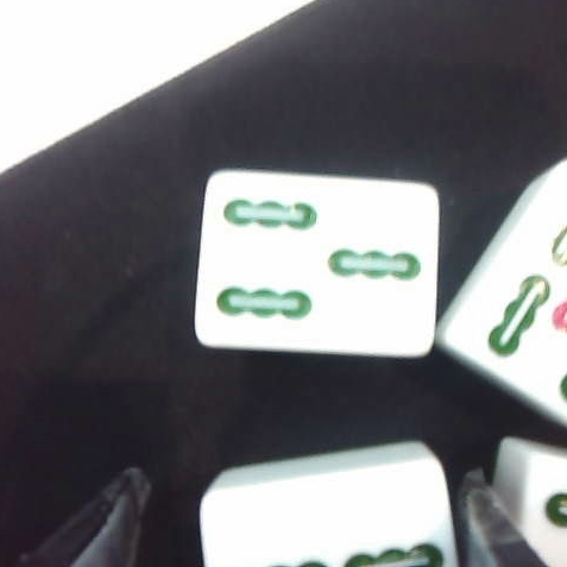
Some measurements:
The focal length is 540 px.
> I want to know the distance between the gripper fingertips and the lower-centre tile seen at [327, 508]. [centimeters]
0.6
